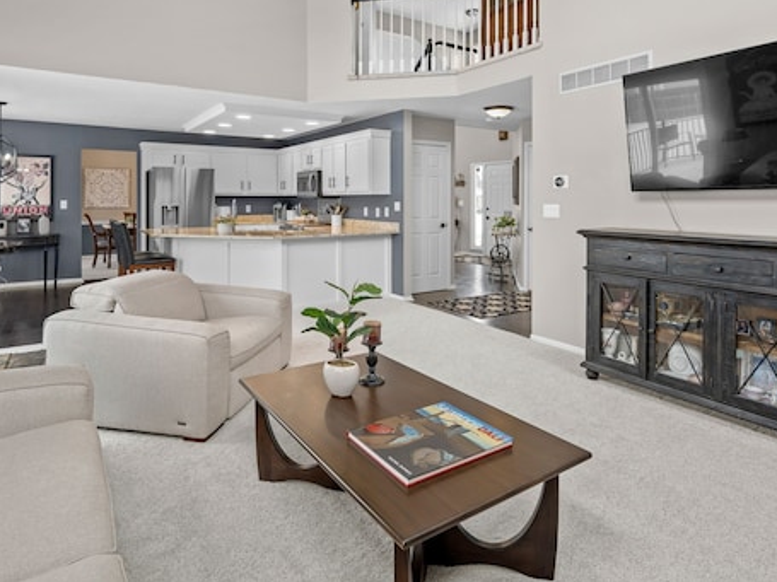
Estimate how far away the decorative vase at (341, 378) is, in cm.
204.7
